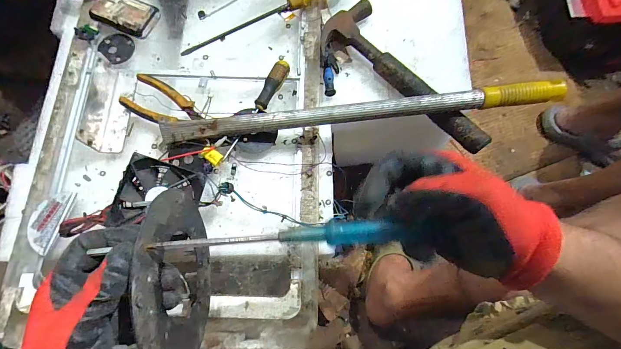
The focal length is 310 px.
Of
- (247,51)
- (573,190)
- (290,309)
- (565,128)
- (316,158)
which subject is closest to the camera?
(290,309)

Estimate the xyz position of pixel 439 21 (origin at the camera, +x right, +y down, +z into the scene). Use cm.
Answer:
(20.7, -24.5, 50.3)

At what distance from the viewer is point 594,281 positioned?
0.216m

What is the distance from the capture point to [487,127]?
774mm

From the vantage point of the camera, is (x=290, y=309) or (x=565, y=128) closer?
(x=290, y=309)

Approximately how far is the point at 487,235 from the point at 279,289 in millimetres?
261

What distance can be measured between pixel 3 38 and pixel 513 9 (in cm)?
135.2

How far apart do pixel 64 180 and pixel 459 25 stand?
0.637 metres

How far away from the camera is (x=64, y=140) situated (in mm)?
439

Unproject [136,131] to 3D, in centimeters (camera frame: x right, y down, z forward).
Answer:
(-26.2, -6.5, 45.3)

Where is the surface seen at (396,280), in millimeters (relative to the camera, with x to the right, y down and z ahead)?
(150, 186, 544)

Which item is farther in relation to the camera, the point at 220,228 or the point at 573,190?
the point at 573,190

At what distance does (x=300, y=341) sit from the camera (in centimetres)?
38.3

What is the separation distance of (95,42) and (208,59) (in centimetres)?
18.4

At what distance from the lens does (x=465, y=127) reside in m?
0.423

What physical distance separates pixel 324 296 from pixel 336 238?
424mm

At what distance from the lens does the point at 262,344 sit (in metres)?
0.385

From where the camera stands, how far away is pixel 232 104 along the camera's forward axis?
462 millimetres

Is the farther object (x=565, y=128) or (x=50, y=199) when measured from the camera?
(x=565, y=128)

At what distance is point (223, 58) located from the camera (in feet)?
1.629

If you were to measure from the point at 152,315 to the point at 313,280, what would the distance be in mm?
212

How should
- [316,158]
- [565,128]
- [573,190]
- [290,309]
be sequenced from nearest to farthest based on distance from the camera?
[290,309], [316,158], [573,190], [565,128]

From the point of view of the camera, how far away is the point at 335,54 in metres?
0.513
